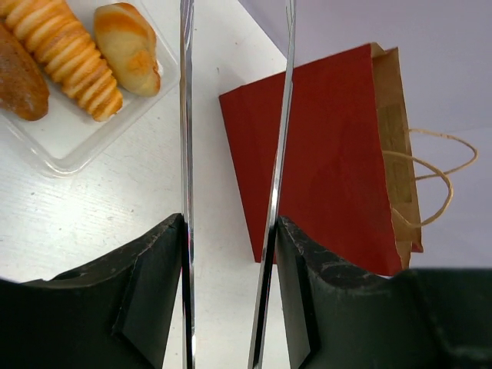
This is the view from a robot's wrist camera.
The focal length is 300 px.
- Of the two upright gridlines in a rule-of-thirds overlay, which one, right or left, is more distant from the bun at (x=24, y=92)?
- right
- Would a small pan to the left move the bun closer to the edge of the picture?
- no
